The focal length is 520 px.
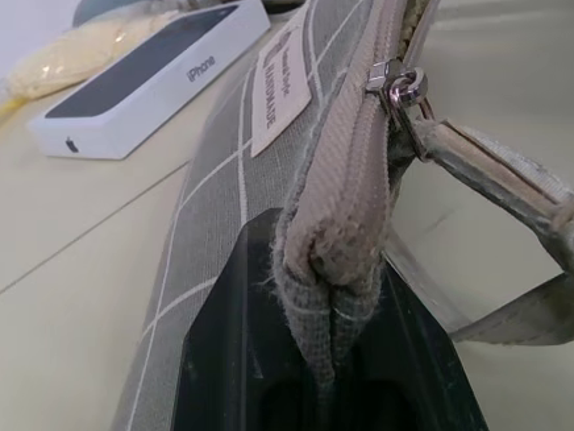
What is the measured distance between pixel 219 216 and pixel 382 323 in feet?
0.23

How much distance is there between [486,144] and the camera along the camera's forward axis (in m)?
0.07

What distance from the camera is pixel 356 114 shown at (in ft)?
0.24

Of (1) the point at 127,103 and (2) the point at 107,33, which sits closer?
(1) the point at 127,103

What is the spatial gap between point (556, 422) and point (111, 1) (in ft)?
1.66

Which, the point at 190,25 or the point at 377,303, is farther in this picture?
the point at 190,25

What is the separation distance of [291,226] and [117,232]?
19.0 cm

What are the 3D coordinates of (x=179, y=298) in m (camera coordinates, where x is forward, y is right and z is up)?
(0.123, -0.025, -0.019)

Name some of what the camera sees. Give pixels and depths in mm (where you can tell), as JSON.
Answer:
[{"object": "zipper slider", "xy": [398, 86], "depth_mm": 77}, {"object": "ring", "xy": [543, 220]}, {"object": "white label", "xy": [282, 96], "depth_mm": 135}]

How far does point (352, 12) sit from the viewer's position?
12.3 centimetres

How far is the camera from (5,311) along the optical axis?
0.708ft

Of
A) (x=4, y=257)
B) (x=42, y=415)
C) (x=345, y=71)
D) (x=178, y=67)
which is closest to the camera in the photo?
(x=345, y=71)

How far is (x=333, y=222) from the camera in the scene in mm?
61

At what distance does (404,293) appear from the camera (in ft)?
0.23

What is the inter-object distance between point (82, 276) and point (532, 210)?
19.3 centimetres

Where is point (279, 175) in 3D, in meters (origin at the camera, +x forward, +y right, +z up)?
(0.116, -0.002, 0.009)

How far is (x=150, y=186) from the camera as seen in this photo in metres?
0.26

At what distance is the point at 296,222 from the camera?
6.3 cm
